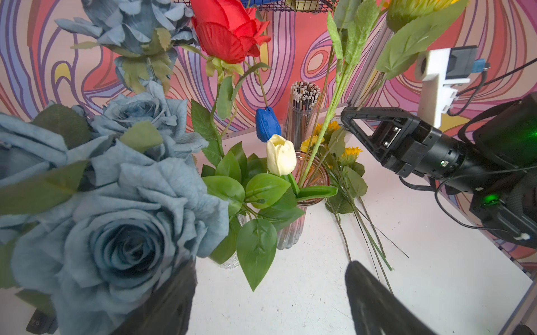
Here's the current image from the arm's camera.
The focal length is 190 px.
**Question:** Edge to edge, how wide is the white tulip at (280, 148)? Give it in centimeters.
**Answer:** Around 3.0 cm across.

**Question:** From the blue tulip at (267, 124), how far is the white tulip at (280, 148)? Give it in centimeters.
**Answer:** Around 5.7 cm.

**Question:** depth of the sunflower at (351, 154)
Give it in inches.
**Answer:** About 21.9 in.

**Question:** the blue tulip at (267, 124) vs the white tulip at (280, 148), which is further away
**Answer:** The more distant is the blue tulip.

